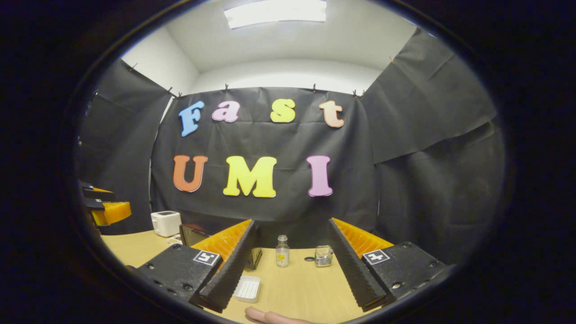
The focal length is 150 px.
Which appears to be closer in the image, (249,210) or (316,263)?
(316,263)

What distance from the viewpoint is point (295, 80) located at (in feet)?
4.748

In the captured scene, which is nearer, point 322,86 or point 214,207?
point 214,207

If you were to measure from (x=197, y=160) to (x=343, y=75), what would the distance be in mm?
2030

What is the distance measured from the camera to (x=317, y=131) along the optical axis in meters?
0.997

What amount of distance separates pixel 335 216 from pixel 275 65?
2140 mm

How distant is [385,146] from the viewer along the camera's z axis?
0.801 metres

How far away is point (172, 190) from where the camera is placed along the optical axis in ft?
2.663

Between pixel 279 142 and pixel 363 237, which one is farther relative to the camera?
pixel 279 142

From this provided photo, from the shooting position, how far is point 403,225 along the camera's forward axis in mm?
544

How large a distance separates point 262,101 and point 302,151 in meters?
0.571

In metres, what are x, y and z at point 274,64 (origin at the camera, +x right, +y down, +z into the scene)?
(-0.204, -1.617, 1.548)

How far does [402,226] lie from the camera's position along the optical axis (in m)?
0.549

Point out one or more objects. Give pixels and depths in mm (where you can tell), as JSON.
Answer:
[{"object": "small bottle", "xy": [282, 251], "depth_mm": 513}, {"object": "clear cup", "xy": [323, 255]}, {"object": "white tray", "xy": [248, 288]}]

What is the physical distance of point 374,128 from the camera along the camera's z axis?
0.923 meters

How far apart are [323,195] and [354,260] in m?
0.877

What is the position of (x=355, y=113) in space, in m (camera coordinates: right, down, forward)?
(0.561, -0.499, 1.051)

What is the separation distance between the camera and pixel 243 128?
3.239ft
